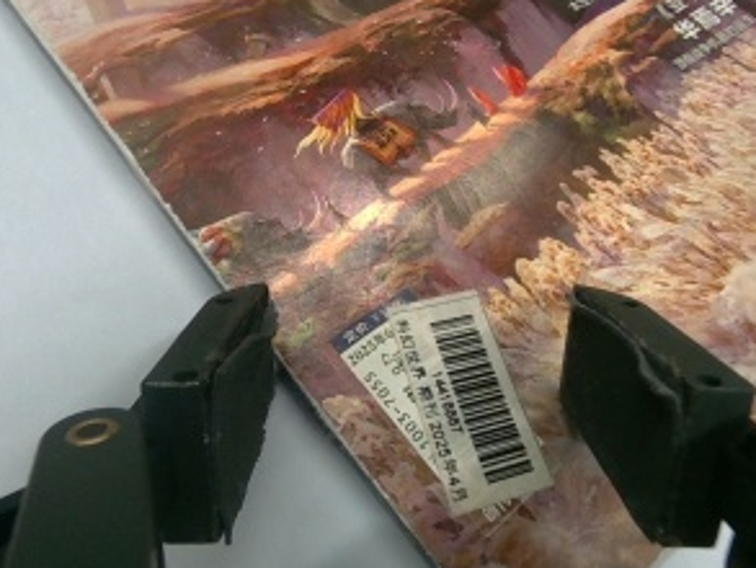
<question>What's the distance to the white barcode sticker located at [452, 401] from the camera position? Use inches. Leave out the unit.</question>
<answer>4.3</answer>
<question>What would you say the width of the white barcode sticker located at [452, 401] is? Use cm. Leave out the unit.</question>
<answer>2.0</answer>
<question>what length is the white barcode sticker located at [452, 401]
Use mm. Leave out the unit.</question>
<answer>41</answer>
